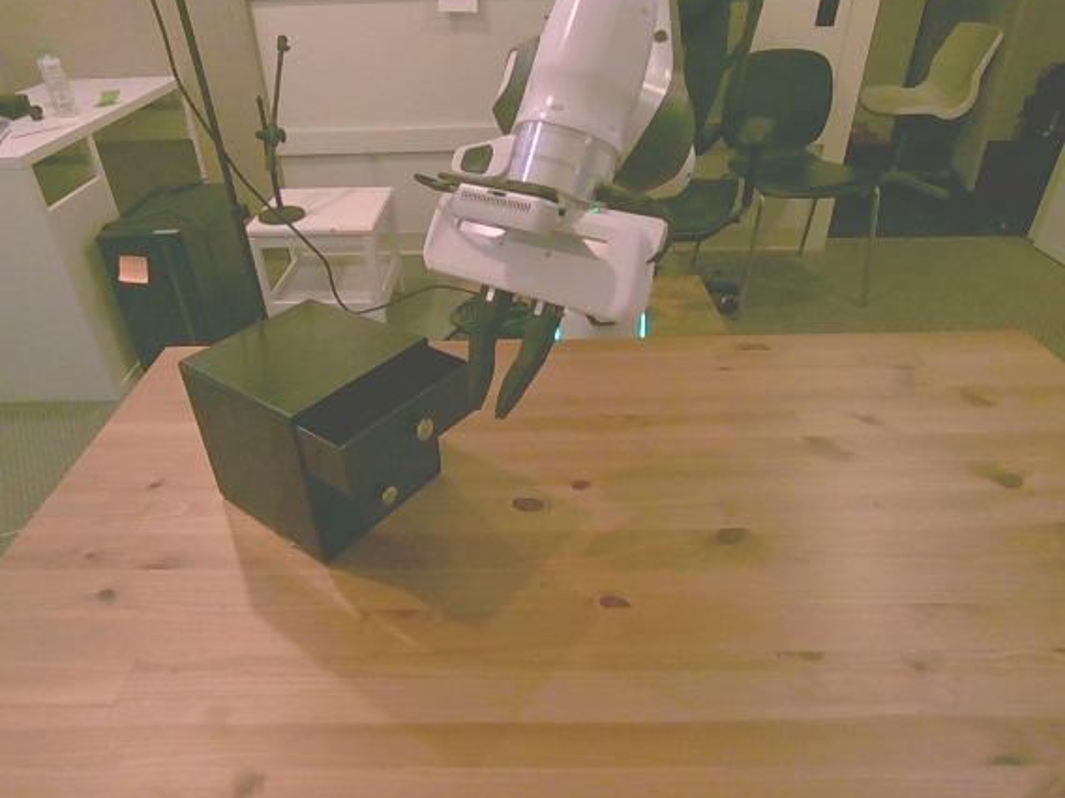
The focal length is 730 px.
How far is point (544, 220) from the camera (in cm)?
56.6
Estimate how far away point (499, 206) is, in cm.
58.6
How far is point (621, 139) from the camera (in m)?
0.56
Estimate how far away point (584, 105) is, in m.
0.54
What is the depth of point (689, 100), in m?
0.64
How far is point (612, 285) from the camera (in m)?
0.53
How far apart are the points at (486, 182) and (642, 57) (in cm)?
14.8
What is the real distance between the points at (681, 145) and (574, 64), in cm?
15.1
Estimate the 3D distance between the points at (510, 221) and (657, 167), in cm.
15.6
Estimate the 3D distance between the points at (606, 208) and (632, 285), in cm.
7.1
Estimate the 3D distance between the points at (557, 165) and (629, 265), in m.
0.09
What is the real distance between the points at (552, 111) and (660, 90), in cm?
15.2
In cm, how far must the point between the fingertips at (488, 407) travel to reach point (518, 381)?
4.1
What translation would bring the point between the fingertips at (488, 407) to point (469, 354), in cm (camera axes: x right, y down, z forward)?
-1.5, -4.3, 0.1
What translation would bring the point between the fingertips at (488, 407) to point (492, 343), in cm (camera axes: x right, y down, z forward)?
0.3, -5.3, 0.3
